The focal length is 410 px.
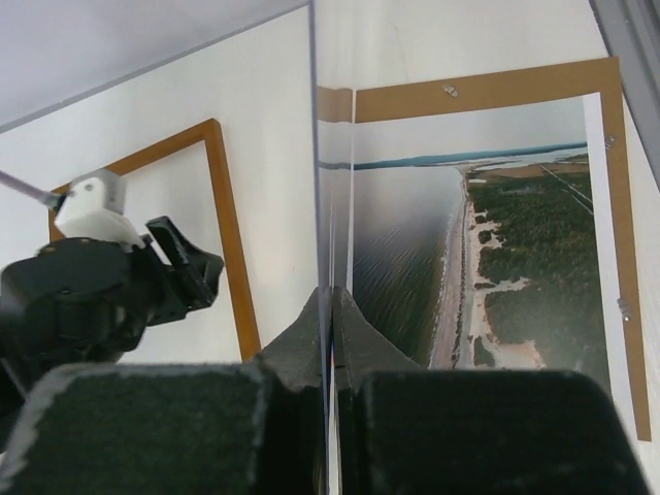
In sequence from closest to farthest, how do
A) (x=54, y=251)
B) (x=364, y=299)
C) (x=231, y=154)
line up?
(x=54, y=251), (x=364, y=299), (x=231, y=154)

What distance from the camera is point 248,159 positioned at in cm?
57.7

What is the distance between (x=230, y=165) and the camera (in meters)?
0.585

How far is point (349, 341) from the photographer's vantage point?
0.307 ft

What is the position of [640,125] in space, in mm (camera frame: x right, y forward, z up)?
(330, 429, 134)

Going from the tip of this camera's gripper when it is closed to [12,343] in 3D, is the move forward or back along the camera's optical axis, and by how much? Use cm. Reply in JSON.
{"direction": "forward", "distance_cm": 10.1}

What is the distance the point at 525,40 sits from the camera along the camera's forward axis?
48.2cm

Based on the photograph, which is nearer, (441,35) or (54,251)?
(54,251)

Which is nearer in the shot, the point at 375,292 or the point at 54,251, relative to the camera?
the point at 54,251

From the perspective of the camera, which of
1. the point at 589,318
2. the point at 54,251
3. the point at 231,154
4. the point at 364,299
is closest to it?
the point at 54,251

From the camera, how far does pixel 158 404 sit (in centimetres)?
3.2

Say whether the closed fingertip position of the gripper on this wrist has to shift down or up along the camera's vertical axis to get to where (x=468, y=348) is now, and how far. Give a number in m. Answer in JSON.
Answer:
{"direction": "down", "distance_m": 0.091}

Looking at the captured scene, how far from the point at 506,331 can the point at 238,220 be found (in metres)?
0.369

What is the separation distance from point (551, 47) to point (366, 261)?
333mm

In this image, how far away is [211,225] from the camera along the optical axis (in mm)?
577

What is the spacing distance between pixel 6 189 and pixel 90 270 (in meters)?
0.653

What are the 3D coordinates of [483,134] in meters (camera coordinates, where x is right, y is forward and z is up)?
(0.176, 0.476, 0.137)

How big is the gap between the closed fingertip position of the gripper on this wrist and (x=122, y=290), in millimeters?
192

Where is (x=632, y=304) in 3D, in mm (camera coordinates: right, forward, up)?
(300, 401, -55)

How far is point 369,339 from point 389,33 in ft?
1.808

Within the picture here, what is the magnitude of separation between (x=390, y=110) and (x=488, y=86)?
0.121 metres

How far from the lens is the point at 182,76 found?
64.7cm

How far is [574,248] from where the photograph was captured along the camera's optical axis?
42.6 cm

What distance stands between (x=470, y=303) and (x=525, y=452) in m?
0.444

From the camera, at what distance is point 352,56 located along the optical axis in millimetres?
555

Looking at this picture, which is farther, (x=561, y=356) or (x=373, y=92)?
(x=373, y=92)

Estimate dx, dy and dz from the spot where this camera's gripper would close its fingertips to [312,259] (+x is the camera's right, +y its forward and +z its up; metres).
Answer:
(-0.027, 0.370, 0.005)
